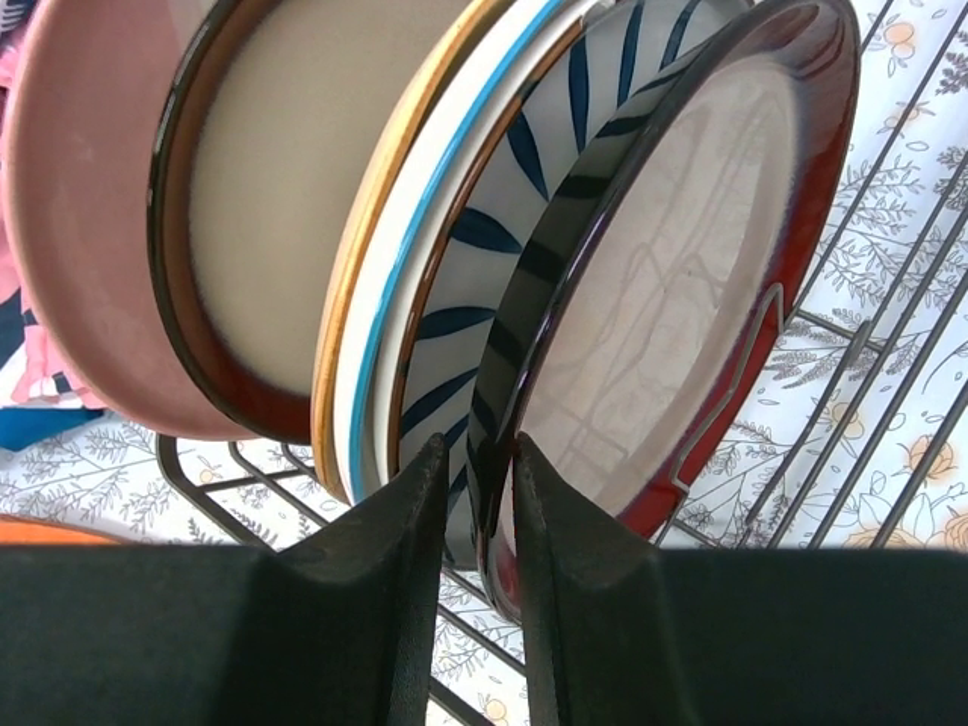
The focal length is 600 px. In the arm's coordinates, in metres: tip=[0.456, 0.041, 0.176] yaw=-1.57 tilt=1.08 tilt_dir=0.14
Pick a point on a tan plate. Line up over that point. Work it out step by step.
Tan plate: pixel (475, 21)
Going straight down, the gripper lands at: (479, 446)
Gap right in the picture: about 0.011 m
Gap up in the picture: about 0.082 m
Picture right, in the arm's axes = (cos(yaw), sin(yaw)) = (cos(-1.57), sin(-1.57)) = (0.001, -1.000)
Picture up, in the arm's axes = (-sin(yaw), cos(yaw)) = (1.000, 0.001)
Move = gap right * picture right + gap up * picture up = 0.011 * (0.001, -1.000) + 0.082 * (1.000, 0.001) = (0.082, -0.011) m
Goal = tip + move = (0.456, 0.041) + (0.082, -0.011) = (0.538, 0.030) m
Distance to move = sqrt(0.082^2 + (-0.011)^2) = 0.083 m
Lined up before moving (within 0.02 m)? 0.083 >= 0.02, so no
